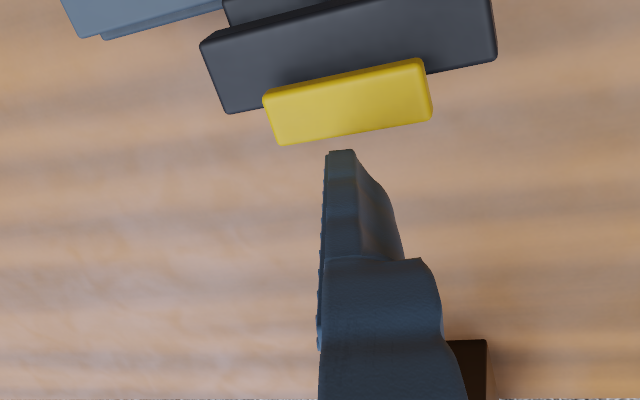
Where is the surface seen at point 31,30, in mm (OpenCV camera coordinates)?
(-158, -93, 317)

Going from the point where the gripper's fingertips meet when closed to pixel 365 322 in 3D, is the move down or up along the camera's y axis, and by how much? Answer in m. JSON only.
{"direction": "down", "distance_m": 0.021}

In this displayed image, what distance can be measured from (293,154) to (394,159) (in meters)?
0.055

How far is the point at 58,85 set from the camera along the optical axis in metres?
0.332

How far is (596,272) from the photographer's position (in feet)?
1.014

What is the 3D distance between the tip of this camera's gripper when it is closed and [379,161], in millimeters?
118

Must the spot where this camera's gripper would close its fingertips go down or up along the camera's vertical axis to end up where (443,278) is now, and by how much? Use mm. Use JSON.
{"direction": "down", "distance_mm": 45}

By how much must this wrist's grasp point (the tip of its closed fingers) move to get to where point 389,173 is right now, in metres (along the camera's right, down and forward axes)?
(0.034, -0.014, 0.115)

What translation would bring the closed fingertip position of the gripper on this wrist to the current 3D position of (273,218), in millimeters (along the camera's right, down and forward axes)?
(-31, 11, 150)

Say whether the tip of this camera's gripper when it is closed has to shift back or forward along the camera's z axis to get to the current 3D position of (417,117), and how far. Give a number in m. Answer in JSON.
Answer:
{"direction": "back", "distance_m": 0.026}

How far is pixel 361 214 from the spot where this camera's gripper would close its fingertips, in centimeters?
4.8

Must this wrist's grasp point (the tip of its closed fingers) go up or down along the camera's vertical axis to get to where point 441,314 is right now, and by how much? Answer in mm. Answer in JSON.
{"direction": "down", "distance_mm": 20}

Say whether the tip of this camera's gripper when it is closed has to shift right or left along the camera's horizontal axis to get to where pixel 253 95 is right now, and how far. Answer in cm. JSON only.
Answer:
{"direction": "left", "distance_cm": 2.5}

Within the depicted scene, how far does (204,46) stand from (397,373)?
0.132 meters

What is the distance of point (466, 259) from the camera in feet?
1.066

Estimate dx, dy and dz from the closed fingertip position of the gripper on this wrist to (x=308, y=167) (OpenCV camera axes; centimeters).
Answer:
(-1.0, -1.8, 12.5)

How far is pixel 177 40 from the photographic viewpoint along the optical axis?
29.8 centimetres

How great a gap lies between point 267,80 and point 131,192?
0.205 meters

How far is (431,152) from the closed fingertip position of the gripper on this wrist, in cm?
11.8

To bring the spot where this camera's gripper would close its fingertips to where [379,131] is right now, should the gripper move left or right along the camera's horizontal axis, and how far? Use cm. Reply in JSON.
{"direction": "right", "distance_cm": 2.7}
